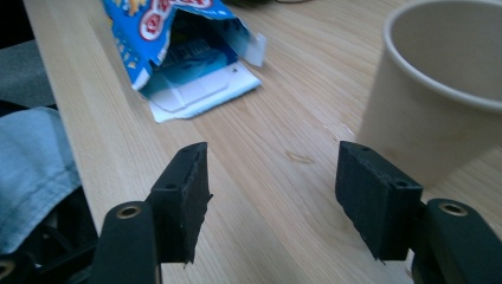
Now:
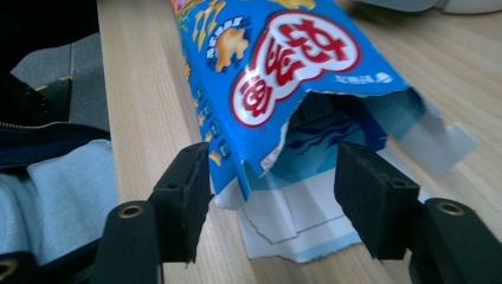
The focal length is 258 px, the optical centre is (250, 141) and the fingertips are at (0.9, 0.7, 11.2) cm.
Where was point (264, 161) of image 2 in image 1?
[159, 54]
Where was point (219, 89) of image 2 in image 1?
[132, 25]
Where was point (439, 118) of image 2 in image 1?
[252, 33]
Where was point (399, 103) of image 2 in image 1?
[237, 32]
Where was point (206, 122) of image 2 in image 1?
[125, 48]
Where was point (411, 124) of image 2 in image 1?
[246, 45]
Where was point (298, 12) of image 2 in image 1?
out of view
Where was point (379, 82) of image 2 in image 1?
[219, 14]
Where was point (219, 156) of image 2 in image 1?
[134, 63]
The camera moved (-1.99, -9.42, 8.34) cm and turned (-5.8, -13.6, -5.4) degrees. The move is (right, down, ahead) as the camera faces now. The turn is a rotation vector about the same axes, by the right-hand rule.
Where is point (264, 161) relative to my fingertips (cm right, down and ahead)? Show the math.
Same point in image 1: (159, 54)
Lens distortion: small
Without the rotation = (159, 54) rotated by (5.8, 13.6, 5.4) degrees = (231, 24)
Shift in y = 24 - 161 = -137 px
Pixels from centre = 24 - 141 = -117 px
Depth = (focal length * move down - pixels from centre * move ahead) / shift = (258 * (-9.42) - (-117) * 8.34) / (-137) = (-2430.36 - (-975.78)) / (-137) = -1454.58 / (-137) = 10.6 cm
Right of the camera = (x - centre x) * depth / focal length = (264 - 250) * 10.6 / 258 = 0.6 cm
Down from the camera = (y - centre y) * depth / focal length = (161 - 141) * 10.6 / 258 = 0.8 cm
From the fingertips = (right, down, depth) - fingertips = (0.6, 0.8, 10.6) - (0.9, 0.7, 11.2) = (-0.3, 0.1, -0.6) cm
Between the fingers? yes
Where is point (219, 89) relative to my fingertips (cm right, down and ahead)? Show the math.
Same point in image 1: (132, 25)
Lens distortion: small
Without the rotation = (132, 25) rotated by (5.8, 13.6, 5.4) degrees = (208, -6)
Shift in y = -6 - 89 = -95 px
Pixels from centre = -6 - 141 = -147 px
Depth = (focal length * move down - pixels from centre * move ahead) / shift = (258 * (-9.42) - (-147) * 8.34) / (-95) = (-2430.36 - (-1225.98)) / (-95) = -1204.38 / (-95) = 12.7 cm
Right of the camera = (x - centre x) * depth / focal length = (219 - 250) * 12.7 / 258 = -1.5 cm
Down from the camera = (y - centre y) * depth / focal length = (89 - 141) * 12.7 / 258 = -2.6 cm
From the fingertips = (right, down, depth) - fingertips = (-1.5, -2.6, 12.7) - (0.9, 0.7, 11.2) = (-2.4, -3.3, 1.5) cm
Between the fingers? no
